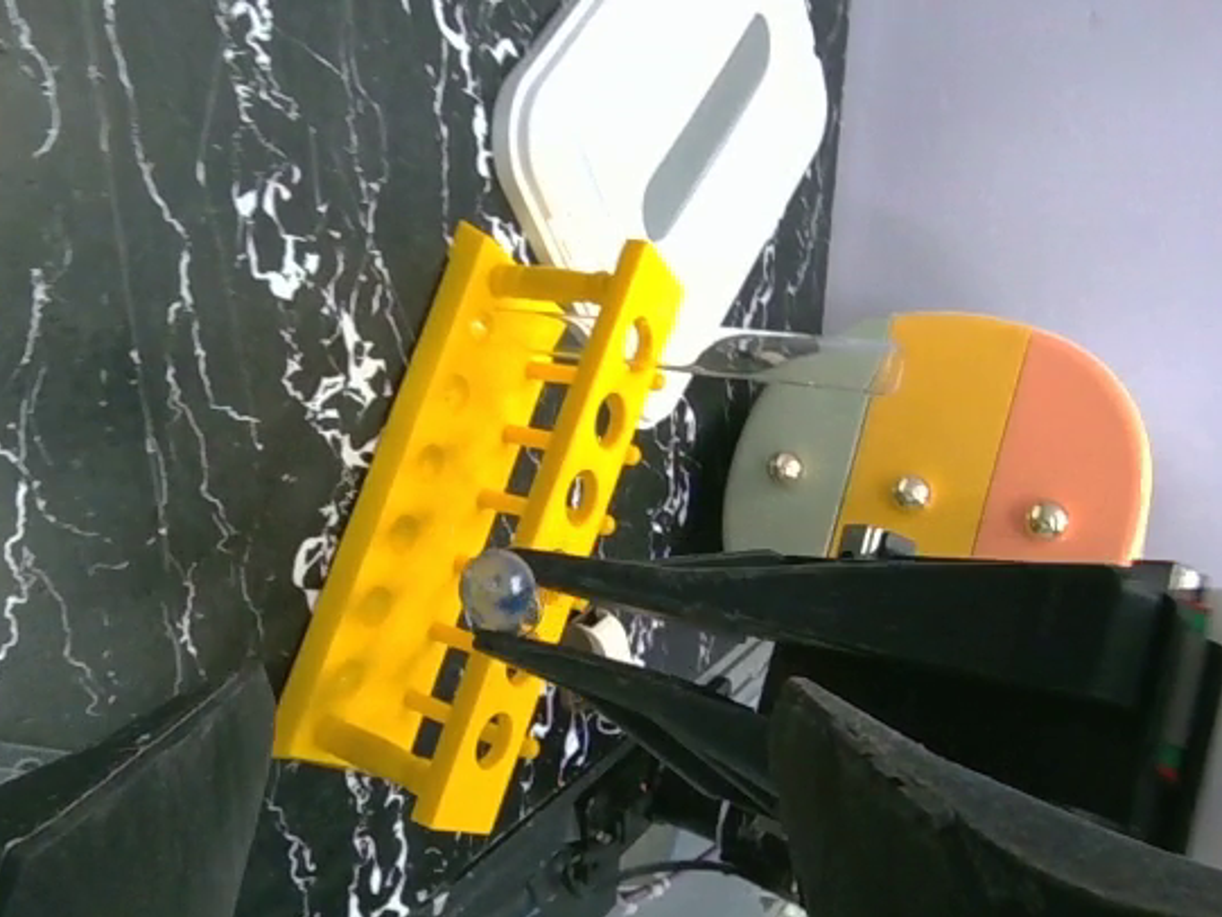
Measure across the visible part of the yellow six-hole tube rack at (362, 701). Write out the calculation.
Real size ≈ 21.3 cm
Edge pixels: (388, 778), (579, 273)
Size in the image = √((579 - 388)² + (778 - 273)²) = 540 px
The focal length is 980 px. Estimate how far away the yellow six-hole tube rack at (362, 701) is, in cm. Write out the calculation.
Distance from the camera = focal length · real size / size in the image = 980 · 21.3 / 540 = 38.7 cm
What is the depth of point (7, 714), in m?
0.299
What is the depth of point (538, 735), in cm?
55.7
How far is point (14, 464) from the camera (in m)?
0.285
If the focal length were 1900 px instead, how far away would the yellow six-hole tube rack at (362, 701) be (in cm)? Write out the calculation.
Distance from the camera = focal length · real size / size in the image = 1900 · 21.3 / 540 = 74.9 cm
